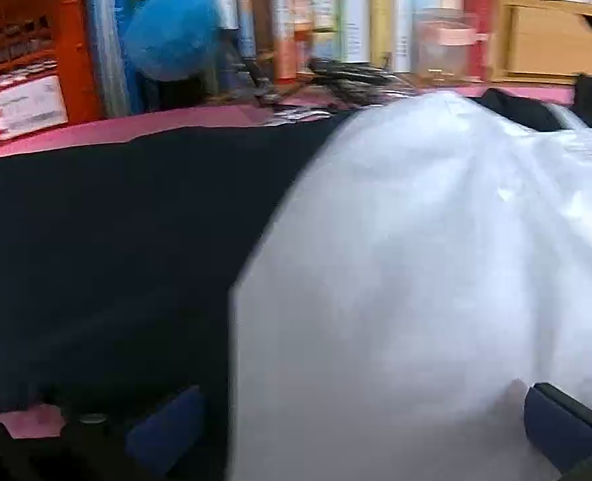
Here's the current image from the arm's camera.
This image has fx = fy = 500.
(1) I'd like the distance from the camera to the surface at <466, 163>. Measure in inches. Just the number.
Solution: 8.9
(2) Depth of the surface at <378, 312> from the viewer? Measure in inches. Just the number.
Solution: 6.7
(3) depth of the surface at <138, 24>
Measure in inches. Just the number.
Solution: 12.5
(4) Okay, the surface at <562, 150> versus the surface at <215, 274>: which one's closer to the camera?
Solution: surface at <215, 274>
(5) What is the distance between the camera and the surface at <463, 262>? Measure in inches. Just the number.
Solution: 7.3
(6) How far from the camera would you say the surface at <441, 390> is? Measure in inches. Just the number.
Solution: 5.7
